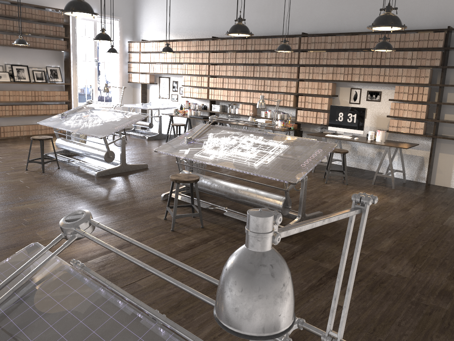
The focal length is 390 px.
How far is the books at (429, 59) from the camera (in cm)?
613.7
